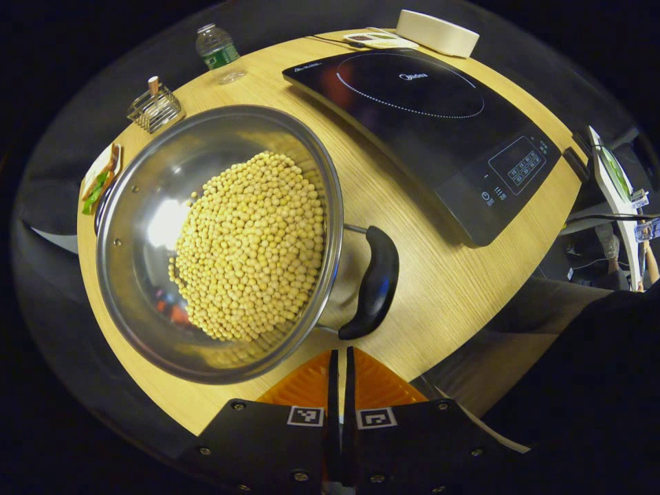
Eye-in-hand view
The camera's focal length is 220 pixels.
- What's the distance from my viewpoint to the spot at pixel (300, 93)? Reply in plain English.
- The camera is separated from the spot at pixel (300, 93) by 21.9 centimetres.
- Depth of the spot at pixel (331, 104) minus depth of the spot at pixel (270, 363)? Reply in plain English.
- The difference in camera distance, the spot at pixel (331, 104) minus the spot at pixel (270, 363), is 5.4 centimetres.
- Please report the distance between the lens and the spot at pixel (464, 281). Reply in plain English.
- From the lens, the spot at pixel (464, 281) is about 16.9 centimetres away.
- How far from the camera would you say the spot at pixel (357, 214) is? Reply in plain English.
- The camera is separated from the spot at pixel (357, 214) by 18.5 centimetres.
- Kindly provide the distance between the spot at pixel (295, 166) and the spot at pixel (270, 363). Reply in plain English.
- The distance separating the spot at pixel (295, 166) and the spot at pixel (270, 363) is roughly 17.2 centimetres.
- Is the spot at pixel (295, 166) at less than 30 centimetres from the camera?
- Yes.
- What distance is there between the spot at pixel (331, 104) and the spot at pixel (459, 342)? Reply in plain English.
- Between the spot at pixel (331, 104) and the spot at pixel (459, 342), the distance is 28.3 centimetres.
